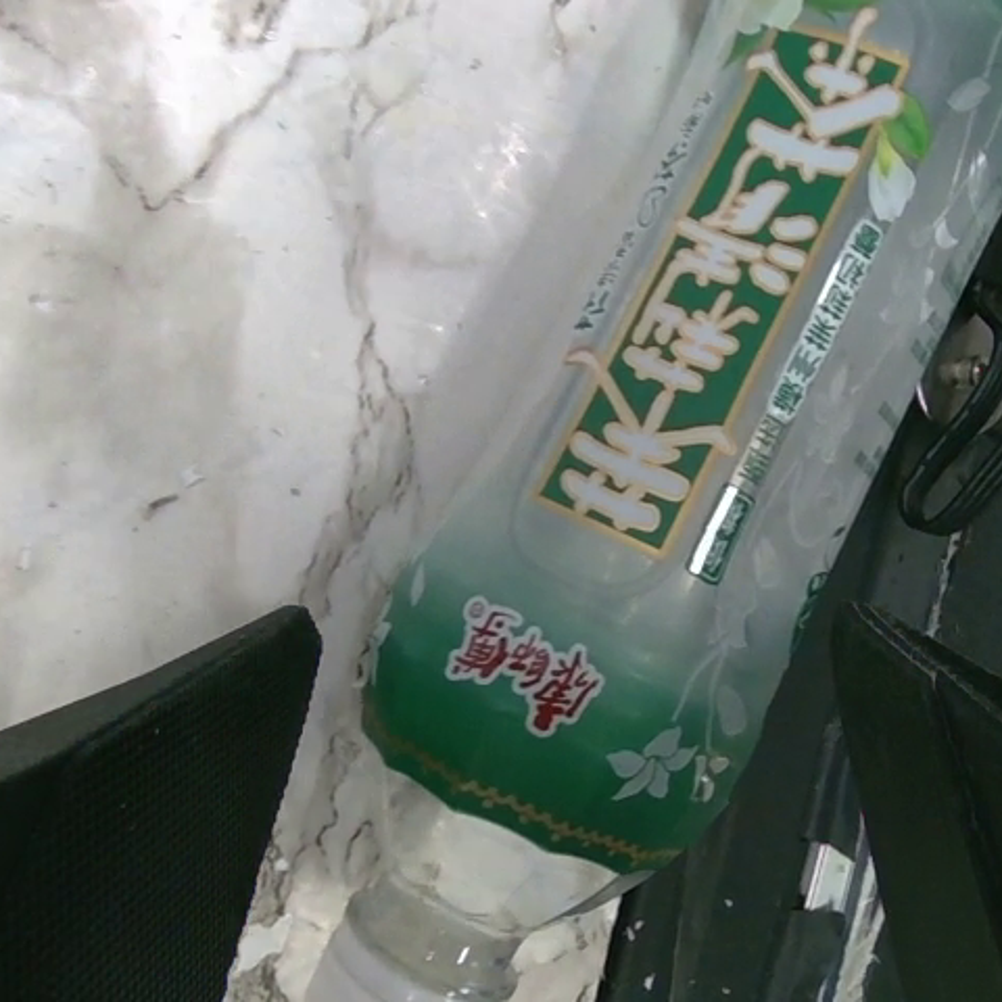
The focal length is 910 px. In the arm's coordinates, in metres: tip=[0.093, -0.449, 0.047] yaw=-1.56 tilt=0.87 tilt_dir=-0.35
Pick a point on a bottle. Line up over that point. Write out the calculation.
Bottle: at (585, 637)
Where the gripper would land: (571, 624)
Offset right in the image ≈ -0.008 m
Offset up in the image ≈ 0.004 m
Image right, in the arm's axes = (cos(yaw), sin(yaw)) = (cos(-1.56), sin(-1.56)) = (0.011, -1.000)
Image up, in the arm's axes = (-sin(yaw), cos(yaw)) = (1.000, 0.011)
Move = offset right * image right + offset up * image up = -0.008 * (0.011, -1.000) + 0.004 * (1.000, 0.011) = (0.004, 0.008) m
Goal = tip + move = (0.093, -0.449) + (0.004, 0.008) = (0.097, -0.441) m
Distance to move = sqrt(0.004^2 + 0.008^2) = 0.009 m
Lined up before the move (within 0.02 m)? 0.009 < 0.02, so yes
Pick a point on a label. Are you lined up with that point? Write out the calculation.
Label: at (677, 366)
Where the gripper would land: (571, 624)
Offset right in the image ≈ 0.008 m
Offset up in the image ≈ 0.041 m
Image right, in the arm's axes = (cos(yaw), sin(yaw)) = (cos(-1.56), sin(-1.56)) = (0.011, -1.000)
Image up, in the arm's axes = (-sin(yaw), cos(yaw)) = (1.000, 0.011)
Move = offset right * image right + offset up * image up = 0.008 * (0.011, -1.000) + 0.041 * (1.000, 0.011) = (0.041, -0.008) m
Goal = tip + move = (0.093, -0.449) + (0.041, -0.008) = (0.134, -0.457) m
Distance to move = sqrt(0.041^2 + (-0.008)^2) = 0.042 m
Lined up (within 0.02 m)? 0.042 >= 0.02, so no
